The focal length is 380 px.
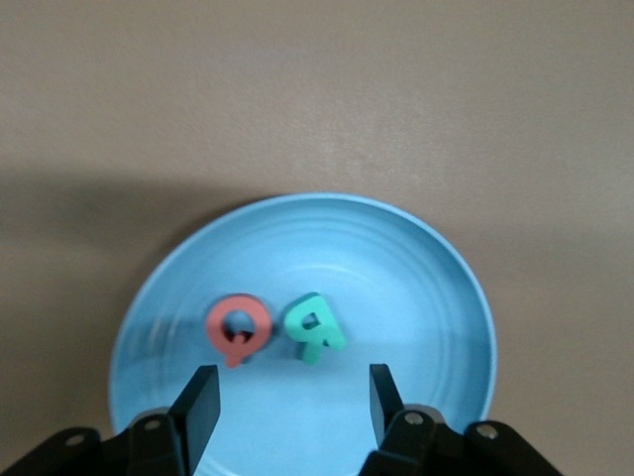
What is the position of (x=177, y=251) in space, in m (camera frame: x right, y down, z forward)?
(-0.062, 0.005, 0.169)

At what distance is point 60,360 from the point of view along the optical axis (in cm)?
19.3

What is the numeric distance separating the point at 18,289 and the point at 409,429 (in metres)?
0.191

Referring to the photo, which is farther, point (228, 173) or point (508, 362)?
point (508, 362)

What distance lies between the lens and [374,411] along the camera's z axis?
0.141m

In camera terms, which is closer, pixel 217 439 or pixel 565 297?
pixel 217 439

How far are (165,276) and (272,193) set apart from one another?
66 millimetres

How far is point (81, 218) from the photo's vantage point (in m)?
0.185

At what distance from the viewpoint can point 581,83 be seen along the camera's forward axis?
0.218 m

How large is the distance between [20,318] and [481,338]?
237 millimetres

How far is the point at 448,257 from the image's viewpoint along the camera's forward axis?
0.197 metres

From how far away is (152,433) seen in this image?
0.107m

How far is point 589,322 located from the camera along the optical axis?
9.65 inches

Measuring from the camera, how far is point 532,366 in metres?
0.243

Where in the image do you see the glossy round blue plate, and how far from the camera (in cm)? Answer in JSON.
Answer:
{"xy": [416, 298], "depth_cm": 21.5}

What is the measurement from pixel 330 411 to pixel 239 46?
199 mm

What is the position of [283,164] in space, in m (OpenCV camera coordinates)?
(-0.018, -0.039, 0.197)

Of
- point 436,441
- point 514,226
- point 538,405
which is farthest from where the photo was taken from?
point 538,405
